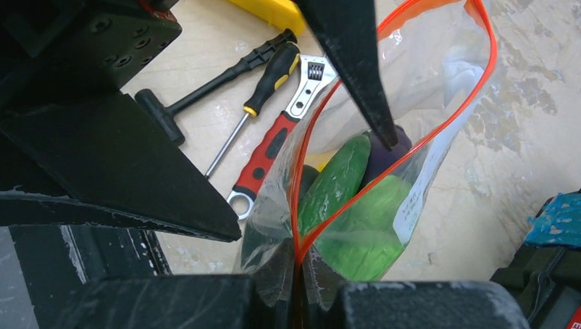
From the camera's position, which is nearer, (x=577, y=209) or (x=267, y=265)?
(x=267, y=265)

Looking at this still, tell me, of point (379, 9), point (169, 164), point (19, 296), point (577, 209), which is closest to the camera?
point (169, 164)

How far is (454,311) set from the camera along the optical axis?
31mm

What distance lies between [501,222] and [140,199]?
40.1 cm

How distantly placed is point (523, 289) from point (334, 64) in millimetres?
320

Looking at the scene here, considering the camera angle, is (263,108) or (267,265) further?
(263,108)

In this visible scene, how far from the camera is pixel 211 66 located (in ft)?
1.283

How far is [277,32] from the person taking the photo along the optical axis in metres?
0.407

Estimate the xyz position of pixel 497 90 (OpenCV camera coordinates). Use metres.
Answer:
(0.278, -0.100, 0.409)

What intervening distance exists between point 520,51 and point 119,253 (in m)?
0.570

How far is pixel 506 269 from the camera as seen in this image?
32.6cm

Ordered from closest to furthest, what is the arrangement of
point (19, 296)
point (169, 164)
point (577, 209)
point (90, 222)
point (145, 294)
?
point (145, 294) < point (90, 222) < point (169, 164) < point (577, 209) < point (19, 296)

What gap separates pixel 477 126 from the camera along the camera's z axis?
39.3 cm

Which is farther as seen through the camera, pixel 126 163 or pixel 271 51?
pixel 271 51

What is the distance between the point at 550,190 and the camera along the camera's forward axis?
1.236ft

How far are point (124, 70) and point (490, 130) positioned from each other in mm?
422

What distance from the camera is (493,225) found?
36.0 cm

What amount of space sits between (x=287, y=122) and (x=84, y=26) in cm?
28.5

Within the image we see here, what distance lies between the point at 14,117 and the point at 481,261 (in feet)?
1.353

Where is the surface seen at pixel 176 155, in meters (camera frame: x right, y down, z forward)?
(-0.048, -0.004, 0.134)

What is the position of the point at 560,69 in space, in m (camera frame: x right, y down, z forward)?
(0.381, -0.133, 0.425)

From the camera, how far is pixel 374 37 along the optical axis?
75mm

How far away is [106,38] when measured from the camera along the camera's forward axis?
3.61 inches
